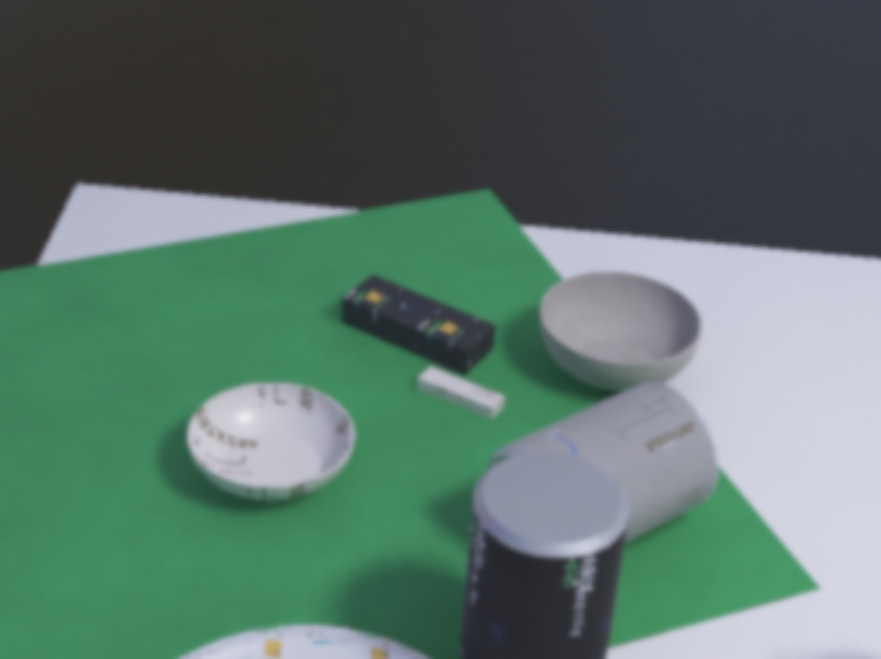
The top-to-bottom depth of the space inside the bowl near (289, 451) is 2.2 cm.
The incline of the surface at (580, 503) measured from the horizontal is 0 degrees.
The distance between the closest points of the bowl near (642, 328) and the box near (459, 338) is 2.9 cm.
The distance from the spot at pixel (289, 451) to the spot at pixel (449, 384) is 11.1 cm.
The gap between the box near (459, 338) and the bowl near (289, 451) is 9.4 cm.
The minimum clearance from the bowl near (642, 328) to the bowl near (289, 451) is 13.8 cm.
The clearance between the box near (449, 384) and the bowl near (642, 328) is 4.0 cm.
